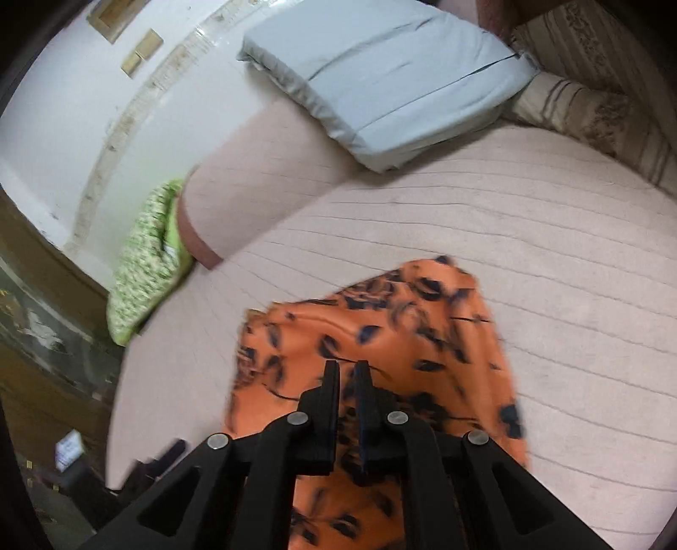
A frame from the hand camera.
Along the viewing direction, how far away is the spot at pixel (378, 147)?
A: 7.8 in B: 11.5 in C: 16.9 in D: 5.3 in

B

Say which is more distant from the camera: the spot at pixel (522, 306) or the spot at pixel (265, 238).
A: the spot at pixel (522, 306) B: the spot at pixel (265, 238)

B

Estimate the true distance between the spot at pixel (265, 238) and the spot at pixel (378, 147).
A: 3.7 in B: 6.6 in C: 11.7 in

C

